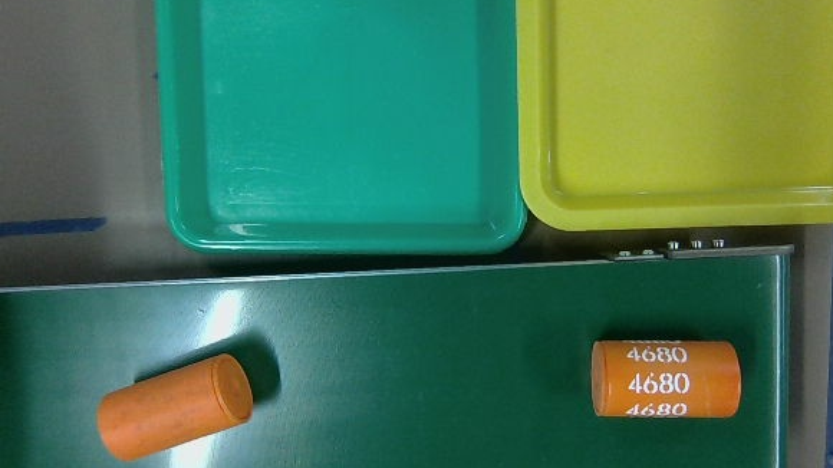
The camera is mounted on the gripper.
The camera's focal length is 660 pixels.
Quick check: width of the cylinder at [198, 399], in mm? 44
